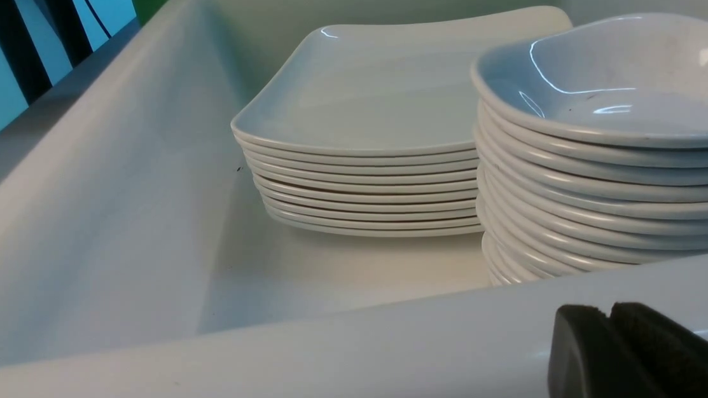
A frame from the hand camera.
measured depth of the point at column 215, row 109	20.0 inches
the point at column 446, row 252 or the point at column 496, row 189 farther away	the point at column 446, row 252
the point at column 386, row 50 to the point at column 92, row 256 dist	12.4 inches
which farther the point at column 338, row 16 or the point at column 224, row 383	the point at column 338, row 16
